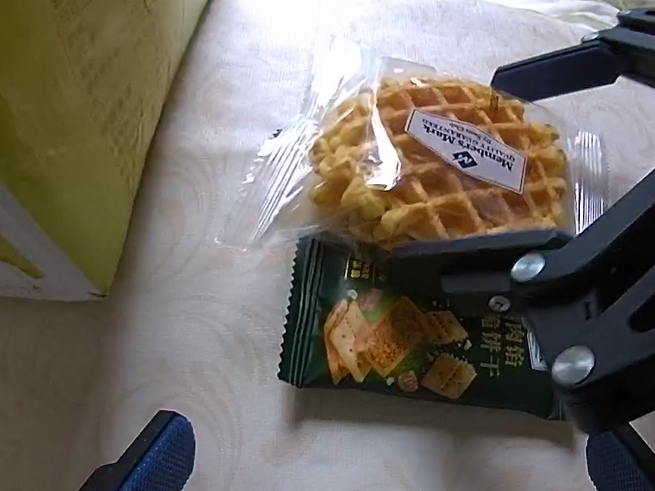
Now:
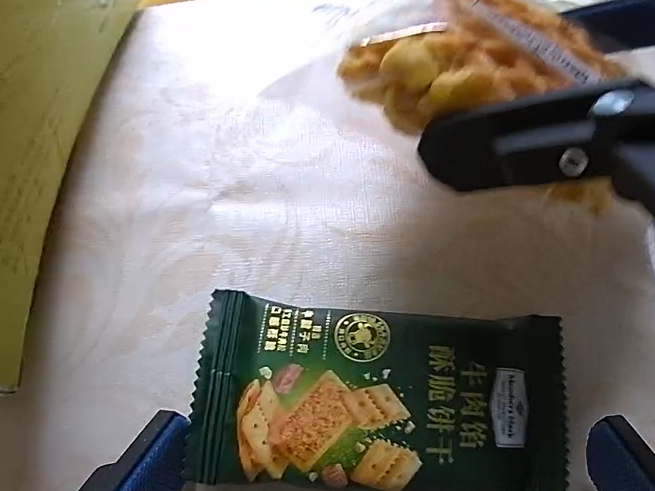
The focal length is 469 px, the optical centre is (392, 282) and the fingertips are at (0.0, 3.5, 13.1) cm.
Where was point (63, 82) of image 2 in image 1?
[177, 26]
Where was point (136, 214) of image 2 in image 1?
[230, 152]
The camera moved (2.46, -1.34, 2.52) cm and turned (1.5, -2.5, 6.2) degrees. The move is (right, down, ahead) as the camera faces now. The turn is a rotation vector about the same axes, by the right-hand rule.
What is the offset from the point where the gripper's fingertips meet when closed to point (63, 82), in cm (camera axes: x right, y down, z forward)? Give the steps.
In image 1: (177, 26)
Lens distortion: too large to triangulate
Depth by eye ≈ 11.7 cm
Right of the camera ≈ -11.0 cm
Down from the camera ≈ -6.7 cm
Offset = (right, down, depth) - fingertips = (-11.0, -6.7, 11.7) - (0.0, 3.5, 13.1) = (-11.0, -10.2, -1.4) cm
Between the fingers? no
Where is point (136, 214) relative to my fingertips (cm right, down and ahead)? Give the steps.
In image 1: (230, 152)
Lens distortion: too large to triangulate
Depth by eye ≈ 12.4 cm
Right of the camera ≈ -7.7 cm
Down from the camera ≈ -2.1 cm
Offset = (right, down, depth) - fingertips = (-7.7, -2.1, 12.4) - (0.0, 3.5, 13.1) = (-7.7, -5.6, -0.7) cm
Between the fingers? no
